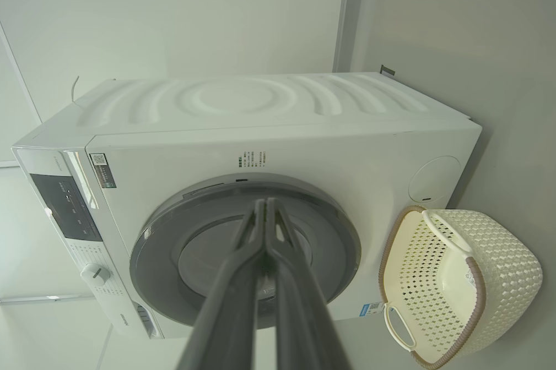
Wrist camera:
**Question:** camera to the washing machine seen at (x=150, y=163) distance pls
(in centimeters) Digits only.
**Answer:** 42.8

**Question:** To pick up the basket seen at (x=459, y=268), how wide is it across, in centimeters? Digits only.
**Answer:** 31.4

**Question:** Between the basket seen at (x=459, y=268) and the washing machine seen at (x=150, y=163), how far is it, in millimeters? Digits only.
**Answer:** 666

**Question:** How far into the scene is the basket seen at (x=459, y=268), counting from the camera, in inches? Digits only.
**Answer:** 23.1

